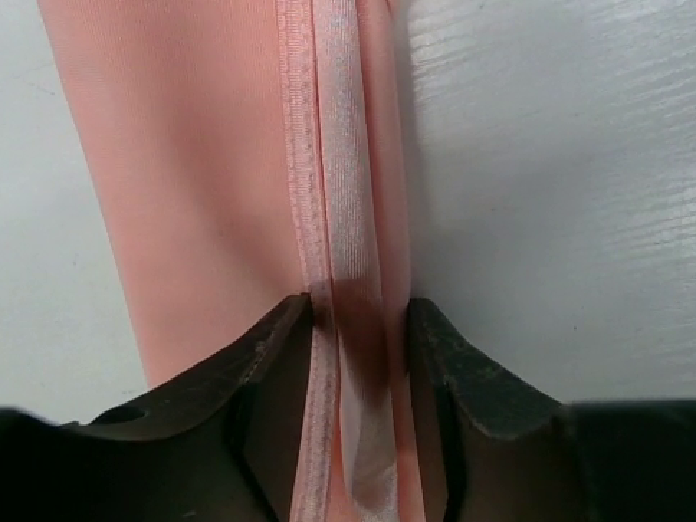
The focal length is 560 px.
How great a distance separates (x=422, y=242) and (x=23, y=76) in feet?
0.40

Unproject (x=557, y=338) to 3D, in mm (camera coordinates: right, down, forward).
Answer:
(54, 20, 143)

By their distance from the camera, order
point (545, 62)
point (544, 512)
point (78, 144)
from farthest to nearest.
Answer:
point (78, 144), point (545, 62), point (544, 512)

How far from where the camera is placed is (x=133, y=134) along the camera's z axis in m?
0.16

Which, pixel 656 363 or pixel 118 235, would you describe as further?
pixel 118 235

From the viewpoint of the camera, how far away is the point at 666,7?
0.11 meters

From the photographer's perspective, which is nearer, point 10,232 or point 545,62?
point 545,62

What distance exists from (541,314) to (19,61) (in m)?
0.16

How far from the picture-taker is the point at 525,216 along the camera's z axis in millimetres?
135

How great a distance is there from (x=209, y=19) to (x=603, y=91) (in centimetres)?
9.6

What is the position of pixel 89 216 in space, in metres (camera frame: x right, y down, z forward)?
(-0.077, -0.013, 0.172)

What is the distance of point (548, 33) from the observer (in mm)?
120

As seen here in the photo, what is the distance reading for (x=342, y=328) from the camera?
143 mm

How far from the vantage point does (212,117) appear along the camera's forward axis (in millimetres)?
148

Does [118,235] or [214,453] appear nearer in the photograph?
[214,453]

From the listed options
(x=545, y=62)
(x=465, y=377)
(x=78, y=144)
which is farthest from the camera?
(x=78, y=144)

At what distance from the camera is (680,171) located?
0.397 feet

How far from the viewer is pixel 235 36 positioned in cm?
13.9

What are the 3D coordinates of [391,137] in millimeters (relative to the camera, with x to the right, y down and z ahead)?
(10, -29, 132)

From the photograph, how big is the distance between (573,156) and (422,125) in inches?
1.42

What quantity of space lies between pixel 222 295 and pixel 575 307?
9.7 cm

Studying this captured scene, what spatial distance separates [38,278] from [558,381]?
0.16 m

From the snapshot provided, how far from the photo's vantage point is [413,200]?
142 mm
